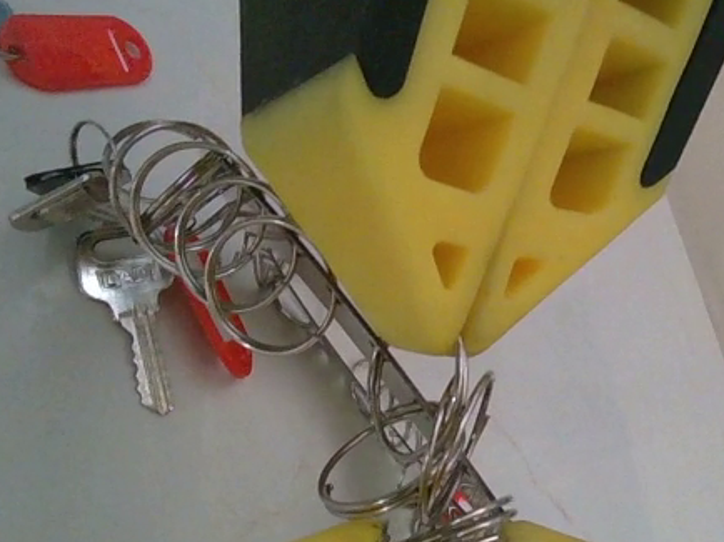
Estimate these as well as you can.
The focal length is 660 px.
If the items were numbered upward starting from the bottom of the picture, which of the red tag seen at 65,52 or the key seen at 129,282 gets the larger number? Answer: the red tag
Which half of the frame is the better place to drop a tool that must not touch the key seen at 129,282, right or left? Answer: right
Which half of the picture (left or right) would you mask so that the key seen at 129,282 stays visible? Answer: right
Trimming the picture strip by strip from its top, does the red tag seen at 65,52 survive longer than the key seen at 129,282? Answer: no
